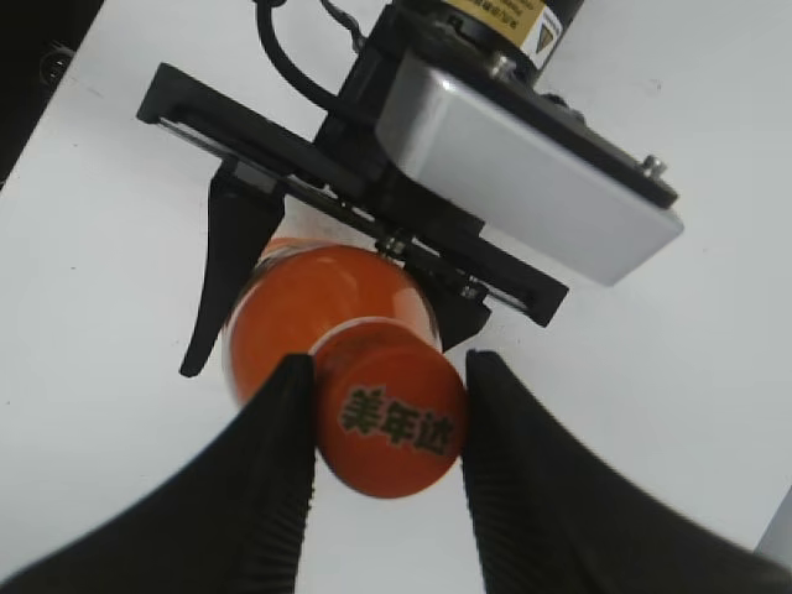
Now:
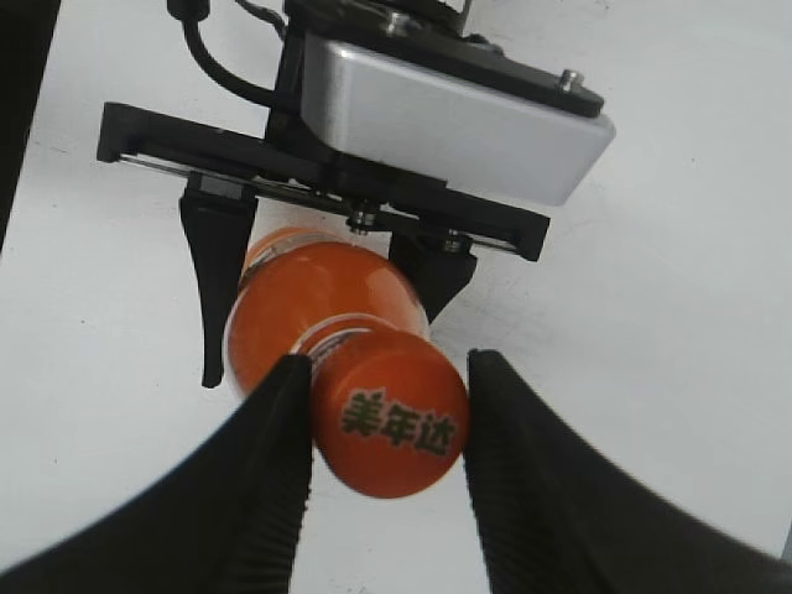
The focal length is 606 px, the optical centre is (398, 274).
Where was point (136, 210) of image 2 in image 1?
[156, 174]
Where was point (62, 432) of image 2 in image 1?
[16, 383]
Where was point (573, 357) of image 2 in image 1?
hidden
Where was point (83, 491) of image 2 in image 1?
[20, 450]
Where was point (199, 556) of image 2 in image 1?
on the gripper
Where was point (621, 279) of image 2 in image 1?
[618, 363]
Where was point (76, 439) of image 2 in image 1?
[28, 394]
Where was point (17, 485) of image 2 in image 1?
out of view
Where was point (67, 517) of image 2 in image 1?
out of view
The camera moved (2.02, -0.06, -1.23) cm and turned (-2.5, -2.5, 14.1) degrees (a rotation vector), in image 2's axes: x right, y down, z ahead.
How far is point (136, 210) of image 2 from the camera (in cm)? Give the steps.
Same point in image 1: (156, 174)
Lens distortion: small
Without the rotation = (156, 174) rotated by (2.5, 2.5, -14.1) degrees = (165, 207)
Shift in x = 165 - 136 = 29 px
Pixels from centre = 165 - 398 = -233 px
Depth = (focal length * move right - pixels from centre * move ahead) / shift = (606 * 2.02 - (-233) * (-1.23)) / 29 = (1224.12 - 286.59) / 29 = 937.53 / 29 = 32.3 cm
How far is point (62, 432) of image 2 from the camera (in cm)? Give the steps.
Same point in image 1: (16, 383)
Lens distortion: small
Without the rotation = (16, 383) rotated by (2.5, 2.5, -14.1) degrees = (88, 437)
Shift in x = 88 - 62 = 26 px
Pixels from centre = 88 - 398 = -310 px
Depth = (focal length * move right - pixels from centre * move ahead) / shift = (606 * 2.02 - (-310) * (-1.23)) / 26 = (1224.12 - 381.3) / 26 = 842.82 / 26 = 32.4 cm
